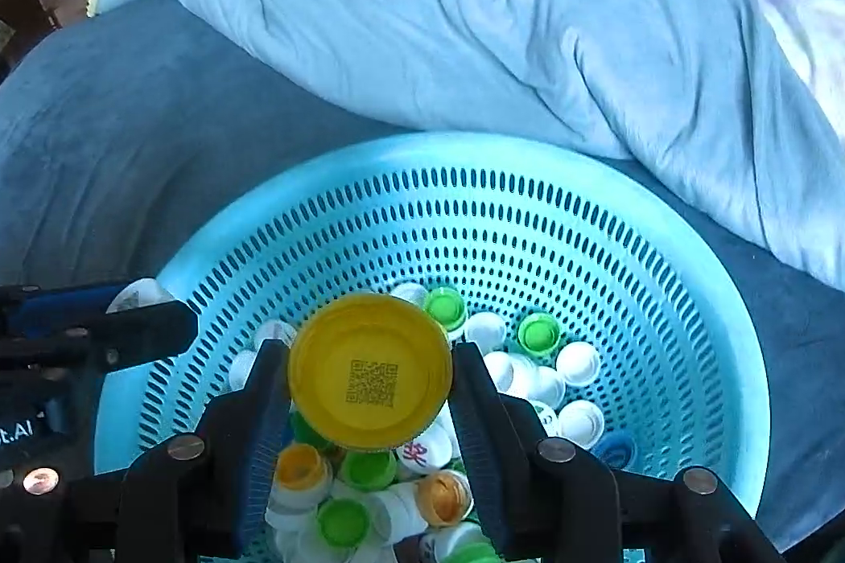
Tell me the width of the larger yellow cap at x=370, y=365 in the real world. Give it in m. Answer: about 0.039 m
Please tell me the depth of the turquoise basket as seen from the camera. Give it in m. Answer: about 0.337 m
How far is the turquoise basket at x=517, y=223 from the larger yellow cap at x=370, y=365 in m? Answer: about 0.248 m
